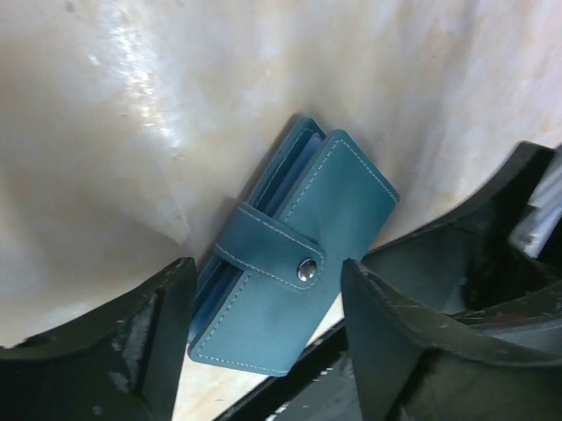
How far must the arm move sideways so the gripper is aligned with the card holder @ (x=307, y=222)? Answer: right by 1.7cm
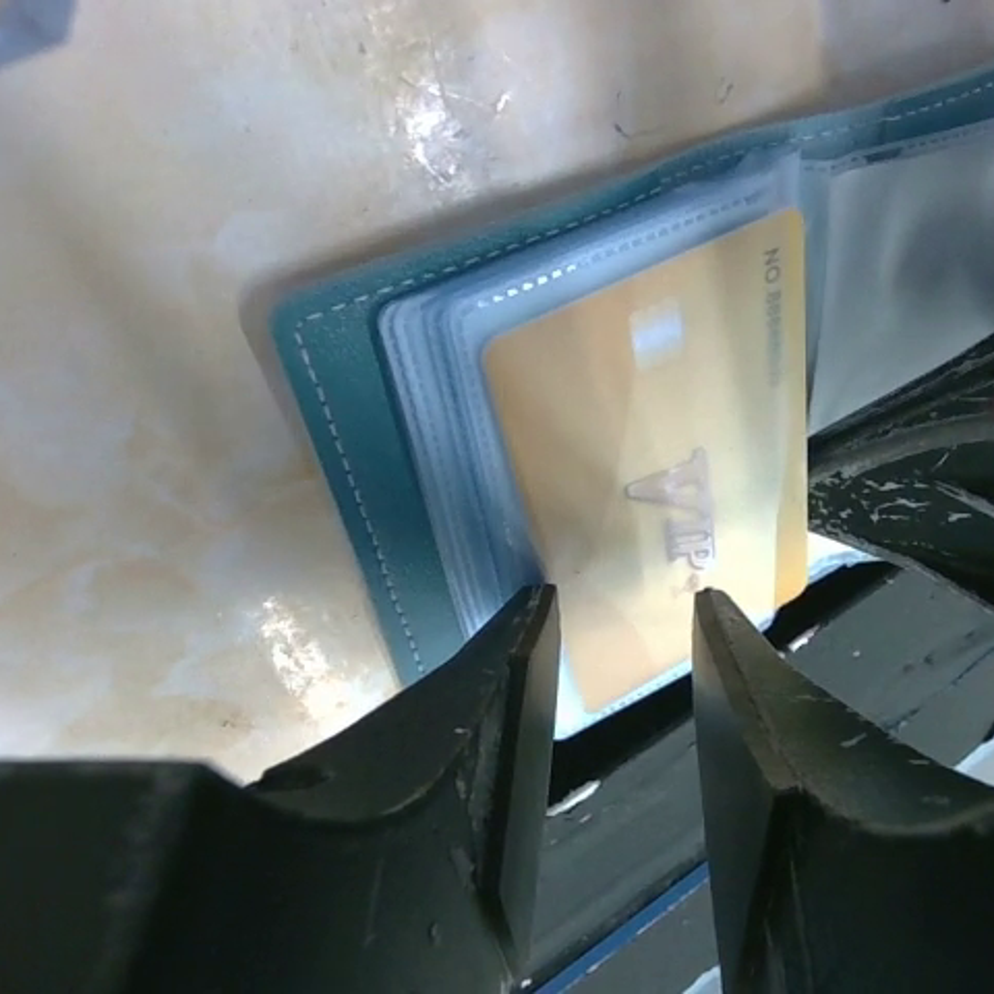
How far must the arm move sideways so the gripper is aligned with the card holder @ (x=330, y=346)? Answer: left by 3.7cm
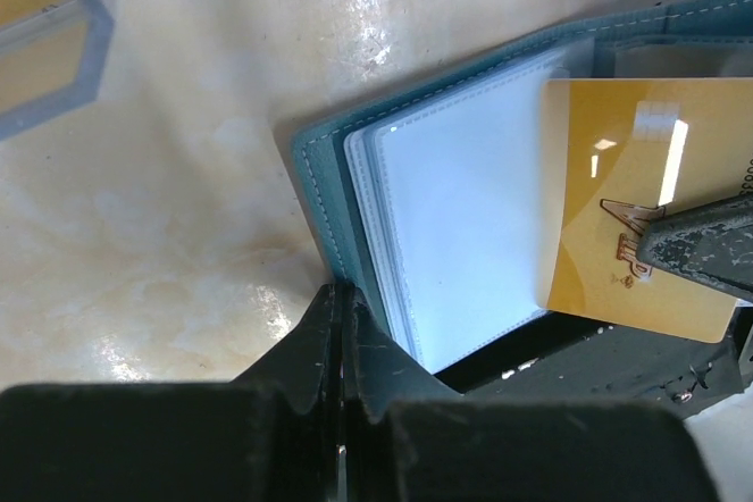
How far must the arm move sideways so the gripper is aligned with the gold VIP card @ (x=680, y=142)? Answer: right by 8.3cm
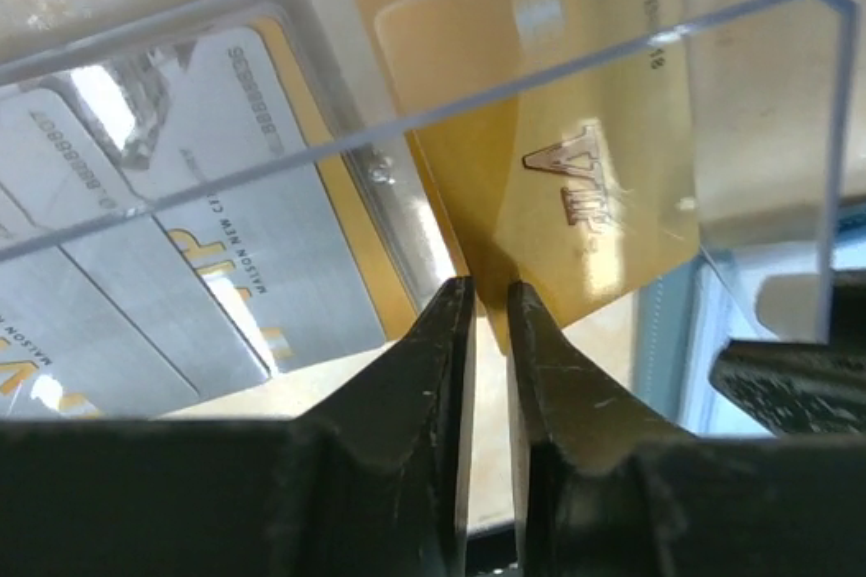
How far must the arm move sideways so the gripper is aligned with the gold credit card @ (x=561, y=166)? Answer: right by 1.4cm
